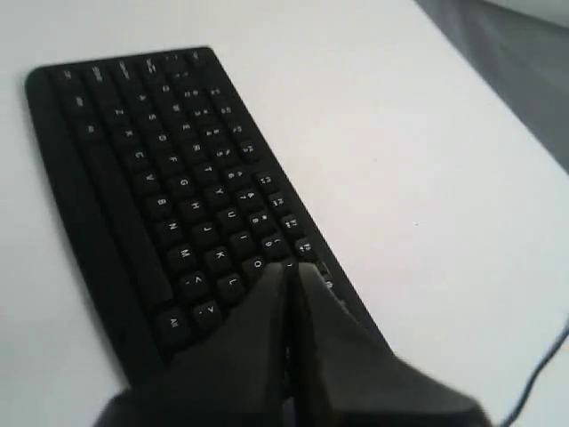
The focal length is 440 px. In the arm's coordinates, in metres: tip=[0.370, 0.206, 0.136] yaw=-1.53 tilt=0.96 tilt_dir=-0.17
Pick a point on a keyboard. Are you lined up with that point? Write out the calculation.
Keyboard: pixel (179, 204)
Spot straight below the gripper: (198, 399)
Offset right in the picture ≈ -0.029 m
Offset up in the picture ≈ 0.110 m
Picture right, in the arm's axes = (cos(yaw), sin(yaw)) = (cos(-1.53), sin(-1.53)) = (0.041, -0.999)
Picture up, in the arm's axes = (-sin(yaw), cos(yaw)) = (0.999, 0.041)
Move = offset right × picture right + offset up × picture up = -0.029 × (0.041, -0.999) + 0.110 × (0.999, 0.041) = (0.109, 0.033) m
Goal = tip + move = (0.370, 0.206) + (0.109, 0.033) = (0.479, 0.239) m
Length of the move = √(0.109² + 0.033²) = 0.114 m
Lined up (within 0.02 m)? 0.114 ≥ 0.02, so no
